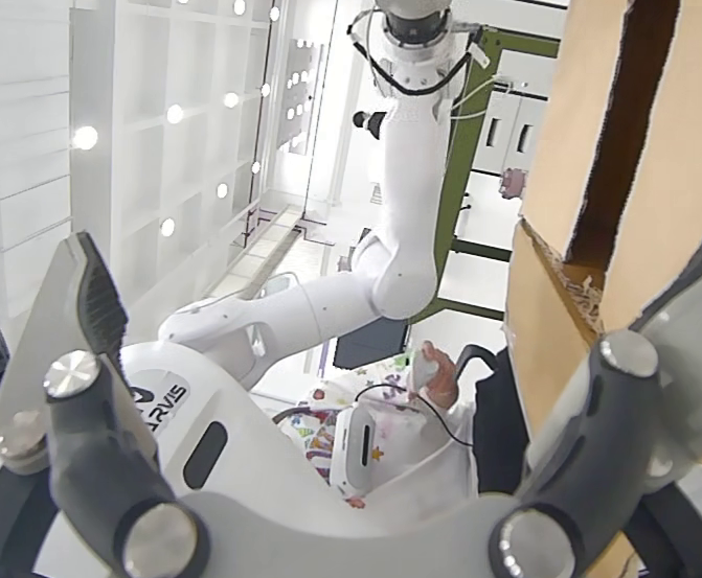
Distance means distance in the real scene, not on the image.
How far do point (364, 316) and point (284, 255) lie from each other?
6.979m

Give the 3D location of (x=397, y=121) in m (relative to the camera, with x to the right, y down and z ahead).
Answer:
(0.047, -0.189, 0.547)

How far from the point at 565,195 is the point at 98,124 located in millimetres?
5586

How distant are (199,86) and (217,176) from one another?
50.56 inches

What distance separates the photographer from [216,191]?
7.004 metres

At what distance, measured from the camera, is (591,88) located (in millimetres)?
310

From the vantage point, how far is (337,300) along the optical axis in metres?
0.725

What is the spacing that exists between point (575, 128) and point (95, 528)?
14.05 inches

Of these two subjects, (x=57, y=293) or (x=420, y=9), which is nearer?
(x=57, y=293)

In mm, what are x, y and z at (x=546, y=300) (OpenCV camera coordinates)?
(134, 9, 351)

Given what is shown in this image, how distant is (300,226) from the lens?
7757 mm

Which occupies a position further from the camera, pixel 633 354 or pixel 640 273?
pixel 640 273

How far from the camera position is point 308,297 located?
0.725 meters

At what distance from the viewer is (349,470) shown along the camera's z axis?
1029mm

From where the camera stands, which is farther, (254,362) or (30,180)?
(30,180)

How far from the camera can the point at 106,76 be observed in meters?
4.771

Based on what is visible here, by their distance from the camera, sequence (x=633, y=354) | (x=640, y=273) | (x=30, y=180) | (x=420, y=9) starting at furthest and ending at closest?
1. (x=30, y=180)
2. (x=420, y=9)
3. (x=640, y=273)
4. (x=633, y=354)

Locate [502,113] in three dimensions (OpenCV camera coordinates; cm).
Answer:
(57.6, -67.9, 185.3)

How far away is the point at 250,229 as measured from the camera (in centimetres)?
773.3

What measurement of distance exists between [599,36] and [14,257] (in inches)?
207.58

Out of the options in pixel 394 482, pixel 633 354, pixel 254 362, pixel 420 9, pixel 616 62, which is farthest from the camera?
pixel 394 482

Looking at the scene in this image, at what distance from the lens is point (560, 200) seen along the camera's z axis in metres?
0.357

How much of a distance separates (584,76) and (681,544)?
1.078ft
